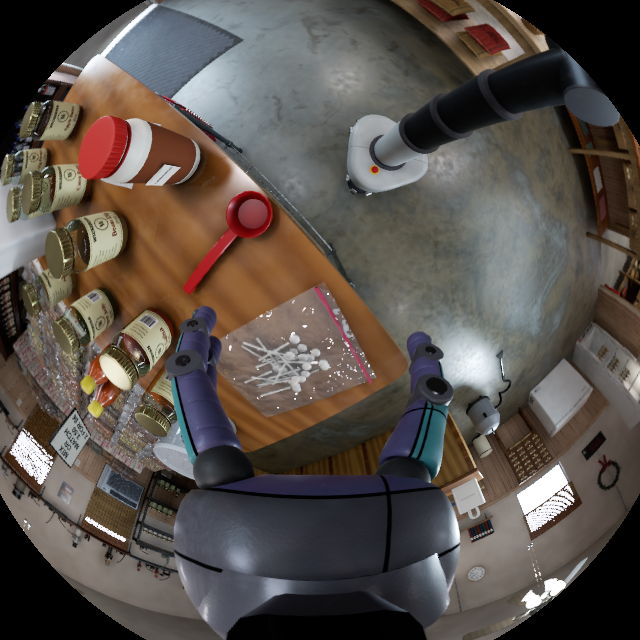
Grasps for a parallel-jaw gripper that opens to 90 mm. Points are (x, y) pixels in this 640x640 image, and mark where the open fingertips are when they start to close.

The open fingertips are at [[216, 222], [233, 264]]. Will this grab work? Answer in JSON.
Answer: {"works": true}

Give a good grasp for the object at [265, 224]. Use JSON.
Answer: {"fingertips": [[210, 237], [234, 255]]}

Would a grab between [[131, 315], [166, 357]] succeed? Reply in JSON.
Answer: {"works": true}

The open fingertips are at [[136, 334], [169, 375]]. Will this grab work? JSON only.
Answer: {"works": false, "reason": "misses"}

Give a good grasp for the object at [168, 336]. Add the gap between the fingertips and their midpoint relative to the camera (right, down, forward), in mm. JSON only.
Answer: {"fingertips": [[135, 314], [167, 356]], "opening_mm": 77, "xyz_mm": [-237, 22, 244]}

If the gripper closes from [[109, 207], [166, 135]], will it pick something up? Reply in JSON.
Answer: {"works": false, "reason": "slips"}

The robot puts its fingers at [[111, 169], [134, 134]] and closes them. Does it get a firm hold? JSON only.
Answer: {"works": false, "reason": "too_narrow"}

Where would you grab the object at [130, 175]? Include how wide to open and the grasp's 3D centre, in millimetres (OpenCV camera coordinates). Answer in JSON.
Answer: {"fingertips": [[110, 193], [139, 108]], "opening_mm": 79, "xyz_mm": [-165, -142, 88]}

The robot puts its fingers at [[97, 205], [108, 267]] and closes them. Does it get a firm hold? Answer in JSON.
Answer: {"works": true}

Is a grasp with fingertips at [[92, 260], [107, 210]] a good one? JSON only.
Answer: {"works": false, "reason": "slips"}

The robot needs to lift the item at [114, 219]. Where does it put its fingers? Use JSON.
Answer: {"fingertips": [[98, 207], [108, 264]]}

